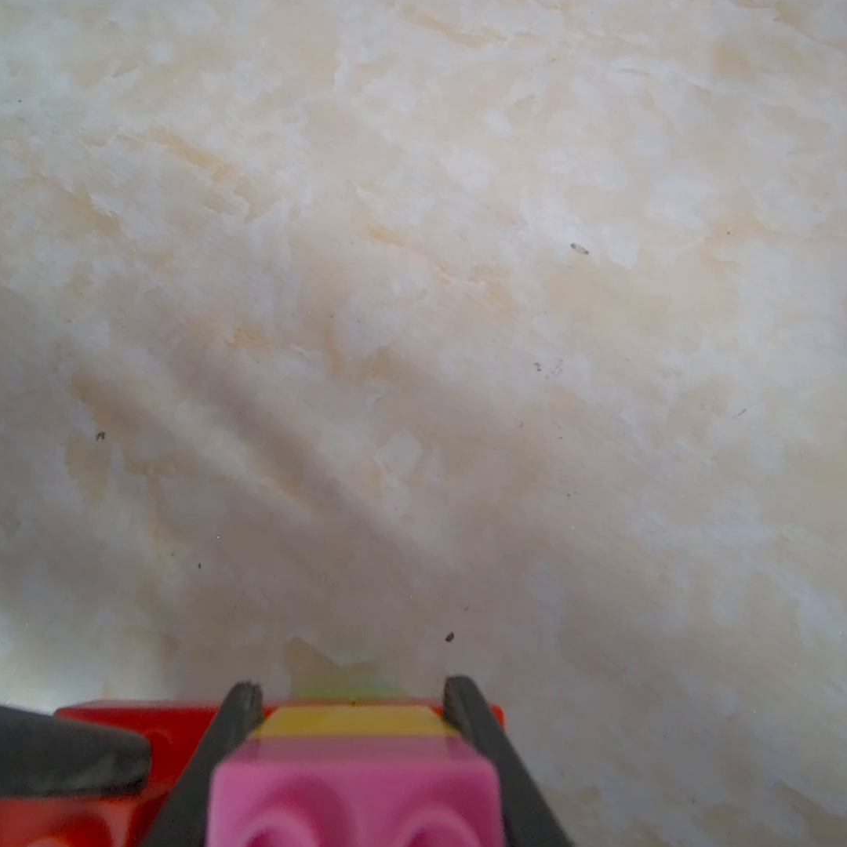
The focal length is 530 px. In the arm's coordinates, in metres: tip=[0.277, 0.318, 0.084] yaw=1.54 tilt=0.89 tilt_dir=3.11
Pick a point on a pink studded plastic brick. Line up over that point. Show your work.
Pink studded plastic brick: pixel (335, 817)
Going straight down, the gripper lands at: (358, 713)
Offset right in the picture ≈ -0.003 m
Offset up in the picture ≈ -0.006 m
Picture right, in the arm's axes = (cos(yaw), sin(yaw)) = (cos(1.54), sin(1.54)) = (0.031, 1.000)
Picture up, in the arm's axes = (-sin(yaw), cos(yaw)) = (-1.000, 0.031)
Move = offset right × picture right + offset up × picture up = -0.003 × (0.031, 1.000) + (-0.006) × (-1.000, 0.031) = (0.006, -0.003) m
Goal = tip + move = (0.277, 0.318) + (0.006, -0.003) = (0.283, 0.315) m
Distance to move = √(0.006² + (-0.003)²) = 0.007 m
Already lined up (within 0.02 m)? 0.007 < 0.02, so yes
